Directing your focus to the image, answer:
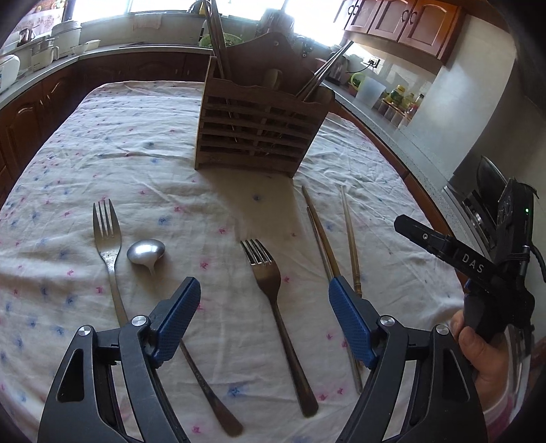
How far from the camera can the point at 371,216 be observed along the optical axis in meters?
0.304

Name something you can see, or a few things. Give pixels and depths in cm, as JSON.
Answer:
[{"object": "fork", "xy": [273, 307], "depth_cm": 16.9}, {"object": "wooden utensil holder", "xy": [253, 136], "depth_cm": 23.2}, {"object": "spoon", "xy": [147, 252], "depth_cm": 15.6}, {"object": "flowered tablecloth", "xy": [154, 143], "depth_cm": 25.5}]

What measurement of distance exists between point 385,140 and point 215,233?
0.647 m

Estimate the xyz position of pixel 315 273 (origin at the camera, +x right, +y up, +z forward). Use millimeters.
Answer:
(54, -50, 205)

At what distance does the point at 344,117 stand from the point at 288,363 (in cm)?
89.4

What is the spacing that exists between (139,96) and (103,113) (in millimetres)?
109

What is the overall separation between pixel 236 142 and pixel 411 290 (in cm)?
30.4

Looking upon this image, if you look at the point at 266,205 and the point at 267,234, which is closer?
the point at 267,234

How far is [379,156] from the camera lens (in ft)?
1.641

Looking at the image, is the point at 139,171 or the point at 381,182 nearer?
the point at 139,171

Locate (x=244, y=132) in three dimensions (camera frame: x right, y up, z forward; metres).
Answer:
(-0.021, 0.105, 0.227)

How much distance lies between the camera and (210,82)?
0.552ft

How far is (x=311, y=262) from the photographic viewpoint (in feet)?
0.697

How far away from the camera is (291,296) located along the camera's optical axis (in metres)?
0.181

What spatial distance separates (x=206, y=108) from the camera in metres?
0.191

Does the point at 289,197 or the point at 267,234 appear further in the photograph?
the point at 289,197

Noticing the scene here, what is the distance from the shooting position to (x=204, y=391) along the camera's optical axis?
10.9 centimetres

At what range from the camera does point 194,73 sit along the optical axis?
3.002 feet
